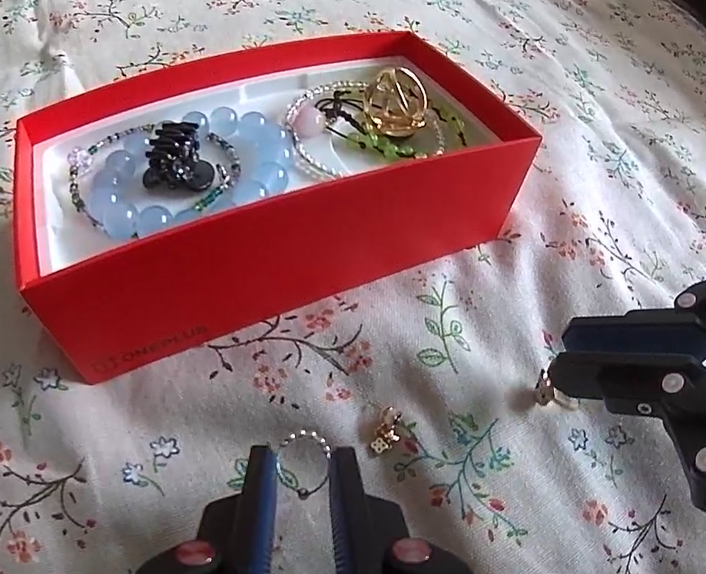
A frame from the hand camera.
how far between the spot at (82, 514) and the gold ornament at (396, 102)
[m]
0.19 meters

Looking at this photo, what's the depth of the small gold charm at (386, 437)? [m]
0.15 meters from the camera.

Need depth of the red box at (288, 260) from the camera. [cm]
I'd estimate 15 centimeters.

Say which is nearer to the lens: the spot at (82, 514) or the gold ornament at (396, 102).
Closer: the spot at (82, 514)

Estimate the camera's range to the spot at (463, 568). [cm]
It's about 7 centimeters away.

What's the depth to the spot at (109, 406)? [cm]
Close to 14 centimeters.

